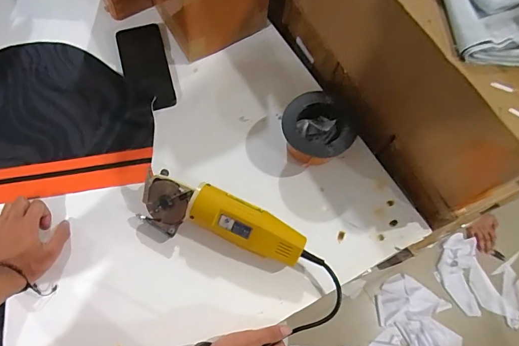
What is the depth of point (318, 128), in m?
0.568
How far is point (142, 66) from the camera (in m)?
0.656
